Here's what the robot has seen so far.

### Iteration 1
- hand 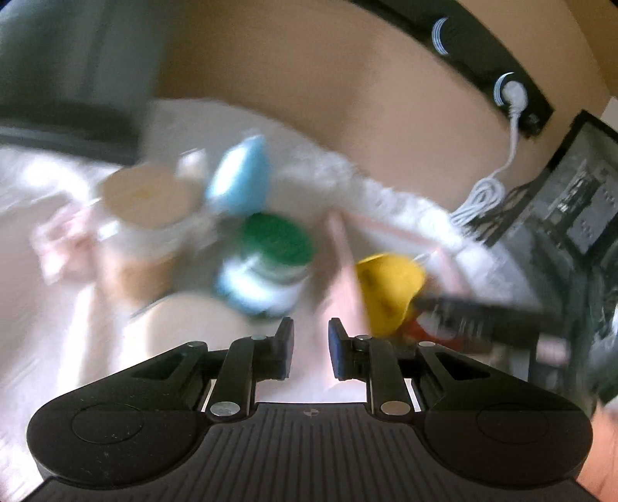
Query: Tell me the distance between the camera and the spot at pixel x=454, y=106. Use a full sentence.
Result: The spot at pixel x=454, y=106 appears at a camera distance of 34.2 cm.
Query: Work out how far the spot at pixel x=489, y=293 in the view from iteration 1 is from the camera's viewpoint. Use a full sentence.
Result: The range from the camera to the spot at pixel x=489, y=293 in the view from iteration 1 is 38.0 cm.

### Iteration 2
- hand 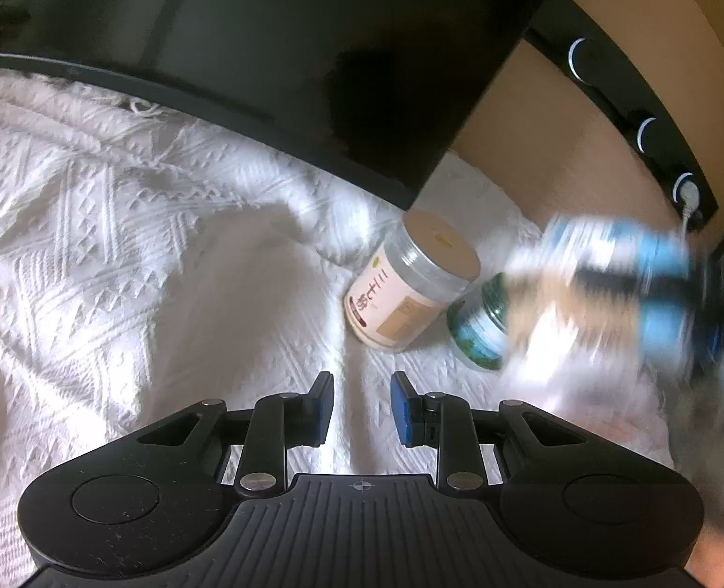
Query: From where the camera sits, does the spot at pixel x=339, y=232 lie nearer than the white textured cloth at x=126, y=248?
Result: nope
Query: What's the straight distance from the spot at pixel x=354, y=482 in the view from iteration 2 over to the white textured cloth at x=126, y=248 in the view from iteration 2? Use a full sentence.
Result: Taking depth into account, the spot at pixel x=354, y=482 in the view from iteration 2 and the white textured cloth at x=126, y=248 in the view from iteration 2 are 20.6 cm apart.

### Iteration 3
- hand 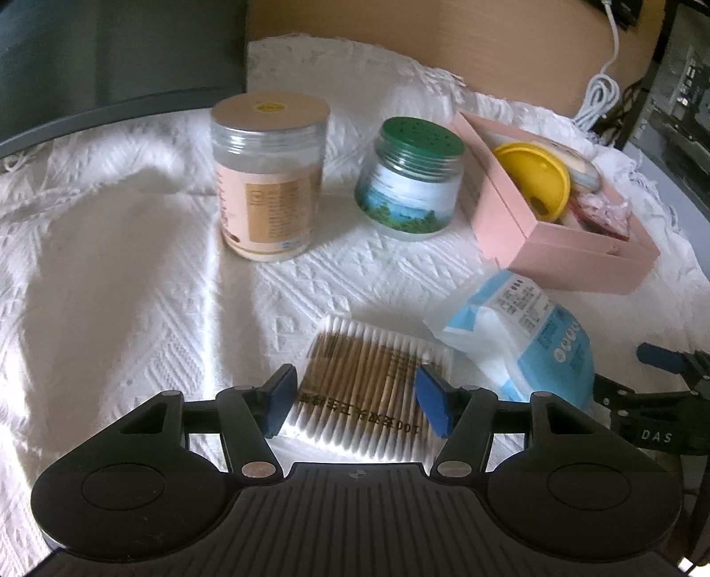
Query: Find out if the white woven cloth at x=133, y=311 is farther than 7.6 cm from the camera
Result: yep
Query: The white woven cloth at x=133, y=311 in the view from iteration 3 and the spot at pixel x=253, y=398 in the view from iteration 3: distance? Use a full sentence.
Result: The direct distance between the white woven cloth at x=133, y=311 in the view from iteration 3 and the spot at pixel x=253, y=398 in the view from iteration 3 works out to 14.4 cm.
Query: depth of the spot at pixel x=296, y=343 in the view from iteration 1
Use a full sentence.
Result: From where the picture was taken, the spot at pixel x=296, y=343 in the view from iteration 1 is about 27.0 cm away.
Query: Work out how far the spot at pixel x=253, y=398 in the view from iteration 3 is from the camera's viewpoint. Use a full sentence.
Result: The camera is separated from the spot at pixel x=253, y=398 in the view from iteration 3 by 10.0 cm.
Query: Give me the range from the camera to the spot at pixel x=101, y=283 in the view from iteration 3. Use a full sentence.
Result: The distance from the camera to the spot at pixel x=101, y=283 in the view from iteration 3 is 18.4 cm.
